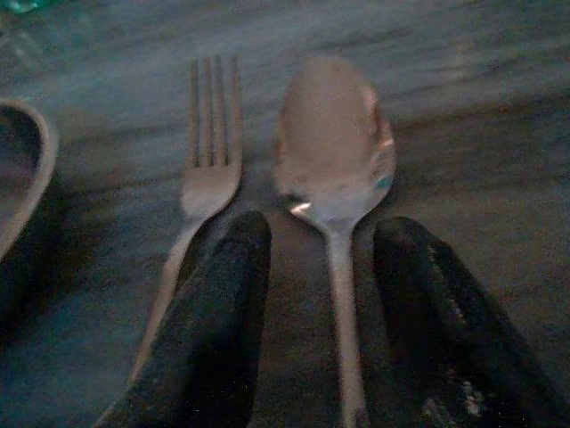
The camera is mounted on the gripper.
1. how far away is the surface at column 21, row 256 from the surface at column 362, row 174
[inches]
4.3
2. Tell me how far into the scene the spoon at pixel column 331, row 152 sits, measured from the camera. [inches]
4.7
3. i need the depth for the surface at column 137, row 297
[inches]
4.5
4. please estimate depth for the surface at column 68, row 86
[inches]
8.9
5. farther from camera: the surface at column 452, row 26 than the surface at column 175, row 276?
yep
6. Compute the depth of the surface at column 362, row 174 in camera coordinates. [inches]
4.8
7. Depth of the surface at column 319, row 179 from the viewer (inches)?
4.8
